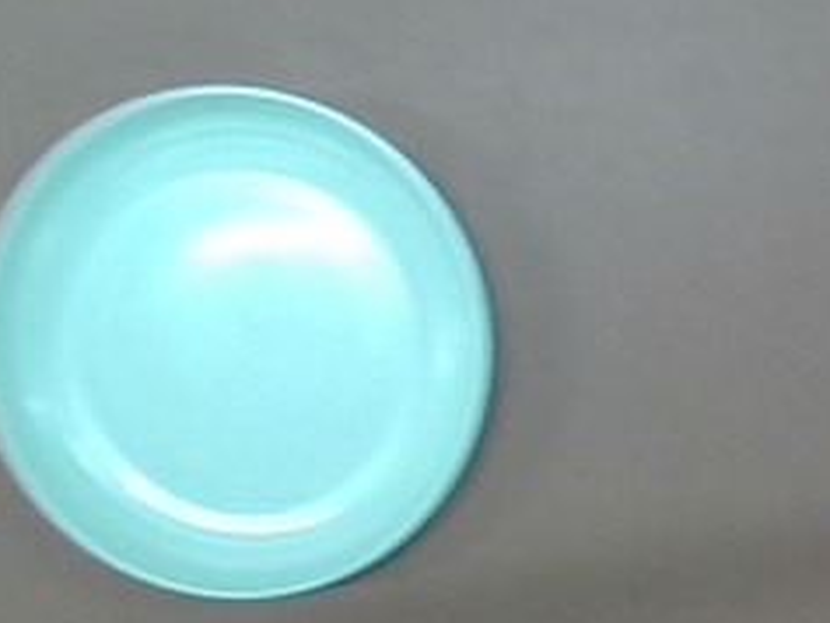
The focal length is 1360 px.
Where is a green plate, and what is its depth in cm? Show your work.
Location: (232, 323)
Edges: (231, 89), (231, 596)
Span in the image = 596 - 89 = 507 px
True span ≈ 19.7 cm
Distance = focal length · true span / span in the image = 1360 · 19.7 / 507 = 52.8 cm
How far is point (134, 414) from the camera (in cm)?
54.5
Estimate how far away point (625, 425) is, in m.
0.552
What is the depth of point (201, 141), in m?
0.522
